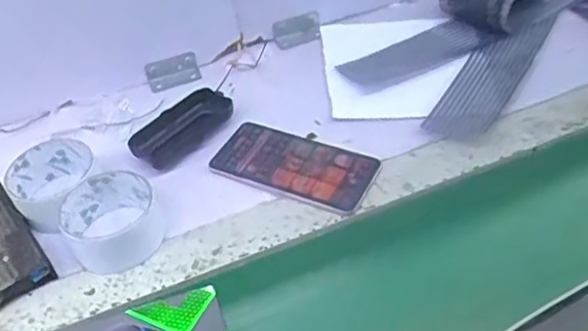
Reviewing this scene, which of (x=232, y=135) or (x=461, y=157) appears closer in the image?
(x=461, y=157)

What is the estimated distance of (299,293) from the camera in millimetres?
491

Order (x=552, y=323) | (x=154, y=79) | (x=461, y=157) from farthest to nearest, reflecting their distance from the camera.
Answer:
(x=154, y=79) > (x=461, y=157) > (x=552, y=323)

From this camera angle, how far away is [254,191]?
1.902ft

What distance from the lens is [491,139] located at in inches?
23.07

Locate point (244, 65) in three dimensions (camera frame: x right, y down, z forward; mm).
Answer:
(-58, -117, 721)

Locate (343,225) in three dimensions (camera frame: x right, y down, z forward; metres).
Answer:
(0.044, 0.053, 0.541)

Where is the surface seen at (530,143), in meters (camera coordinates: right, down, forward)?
(0.225, -0.021, 0.586)

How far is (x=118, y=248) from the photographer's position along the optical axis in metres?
0.534

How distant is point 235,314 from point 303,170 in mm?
168

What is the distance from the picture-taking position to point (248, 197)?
1.898 feet

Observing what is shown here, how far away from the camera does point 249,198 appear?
1.890 feet

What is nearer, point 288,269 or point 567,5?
point 288,269

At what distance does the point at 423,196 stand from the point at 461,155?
0.201 feet

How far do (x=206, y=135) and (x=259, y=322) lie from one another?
0.767 ft

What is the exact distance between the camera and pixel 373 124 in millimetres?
619

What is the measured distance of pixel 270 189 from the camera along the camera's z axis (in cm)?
57.4

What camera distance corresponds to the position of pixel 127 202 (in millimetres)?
570

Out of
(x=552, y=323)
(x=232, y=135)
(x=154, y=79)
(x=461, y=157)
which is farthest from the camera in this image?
(x=154, y=79)

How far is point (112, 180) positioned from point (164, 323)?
18.1 cm

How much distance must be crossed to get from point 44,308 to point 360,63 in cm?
39.7

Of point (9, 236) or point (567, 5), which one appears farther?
point (567, 5)

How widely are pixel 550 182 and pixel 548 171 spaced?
13 mm
